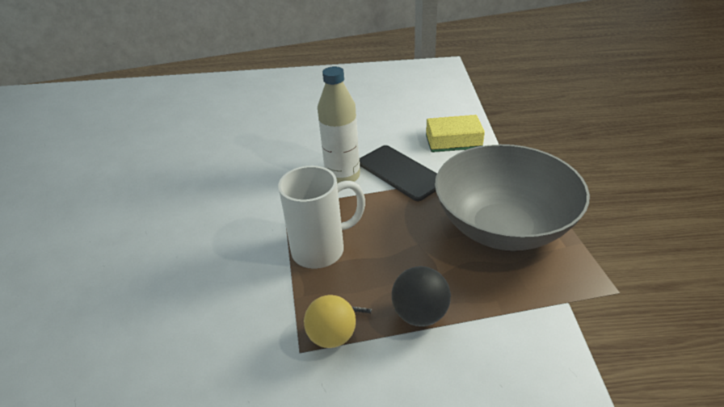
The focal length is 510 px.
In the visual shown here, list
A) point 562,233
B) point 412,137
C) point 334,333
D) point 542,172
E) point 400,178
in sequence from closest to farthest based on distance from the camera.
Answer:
point 334,333, point 562,233, point 542,172, point 400,178, point 412,137

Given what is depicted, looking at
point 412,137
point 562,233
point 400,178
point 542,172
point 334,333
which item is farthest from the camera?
point 412,137

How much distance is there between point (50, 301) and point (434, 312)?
48.0 cm

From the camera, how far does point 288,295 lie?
63.4 centimetres

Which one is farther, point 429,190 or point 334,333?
point 429,190

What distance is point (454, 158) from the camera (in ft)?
2.38

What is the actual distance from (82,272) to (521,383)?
566 millimetres

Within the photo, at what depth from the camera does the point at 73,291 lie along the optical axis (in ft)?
2.16

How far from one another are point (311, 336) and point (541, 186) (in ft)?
1.29

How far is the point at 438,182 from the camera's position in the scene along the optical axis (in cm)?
68.6

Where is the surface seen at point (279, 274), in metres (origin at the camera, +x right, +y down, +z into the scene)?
(-0.106, 0.092, 0.662)

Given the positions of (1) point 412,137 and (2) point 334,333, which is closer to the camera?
(2) point 334,333

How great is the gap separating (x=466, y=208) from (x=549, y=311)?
19.0 centimetres

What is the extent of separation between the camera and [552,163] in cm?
71.5

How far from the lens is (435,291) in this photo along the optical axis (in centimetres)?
55.1

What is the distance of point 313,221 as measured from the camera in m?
0.61

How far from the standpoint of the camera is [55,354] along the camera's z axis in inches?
23.07

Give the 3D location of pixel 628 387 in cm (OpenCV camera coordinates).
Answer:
(74.5, 51.4, 143.6)

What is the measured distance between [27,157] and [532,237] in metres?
0.86

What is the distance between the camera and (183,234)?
731 mm

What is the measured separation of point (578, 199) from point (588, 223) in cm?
141.2

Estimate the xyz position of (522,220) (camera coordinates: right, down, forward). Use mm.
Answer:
(222, 23, 711)

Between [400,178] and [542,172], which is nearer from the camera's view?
[542,172]
